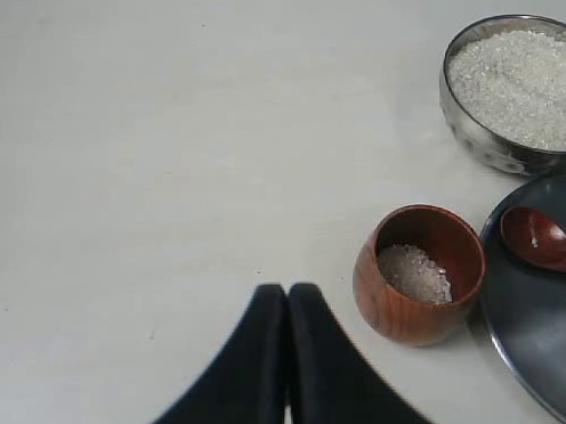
- What is the distance between the camera and point x=211, y=109? [mm]
- About 479 millimetres
- What is the distance between the camera and point x=6, y=321? [mm]
- About 383 millimetres
- What is the distance between the camera and point x=531, y=140? [mm]
- About 399 millimetres
- What is the distance between the camera and point x=107, y=356? [mm]
- About 374 millimetres
- What is the distance between the camera and point x=62, y=386? [mm]
- About 364 millimetres
- What is the distance between the camera and point x=69, y=147? [mm]
- About 455 millimetres
- Let me know the depth of point x=158, y=311. [mm]
- About 389 millimetres
- What's the as-the-crow-flies distance from point x=69, y=147 to point x=158, y=311? [mm]
- About 163 millimetres
